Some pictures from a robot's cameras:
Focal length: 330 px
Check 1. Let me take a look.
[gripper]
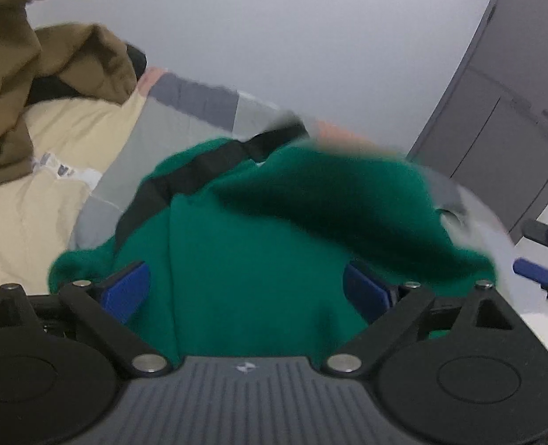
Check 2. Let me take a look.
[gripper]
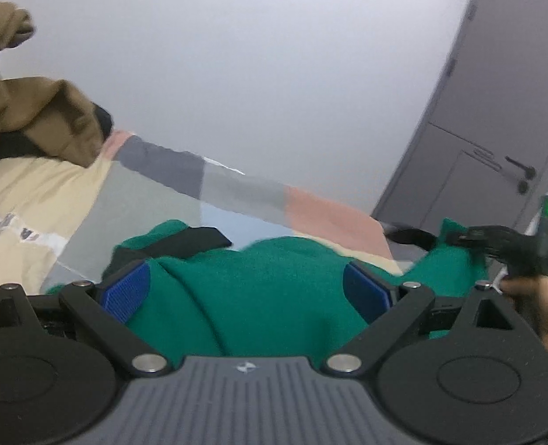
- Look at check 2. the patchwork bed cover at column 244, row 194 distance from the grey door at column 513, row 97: 1.34 m.
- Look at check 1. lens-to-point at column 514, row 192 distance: 1.10 m.
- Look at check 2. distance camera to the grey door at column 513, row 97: 1.12 m.
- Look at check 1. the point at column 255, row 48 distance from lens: 1.38 m.
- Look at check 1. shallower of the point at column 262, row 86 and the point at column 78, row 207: The point at column 78, row 207.
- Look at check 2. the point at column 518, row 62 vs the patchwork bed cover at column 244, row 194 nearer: The patchwork bed cover at column 244, row 194.
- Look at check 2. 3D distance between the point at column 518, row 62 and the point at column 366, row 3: 0.81 m.
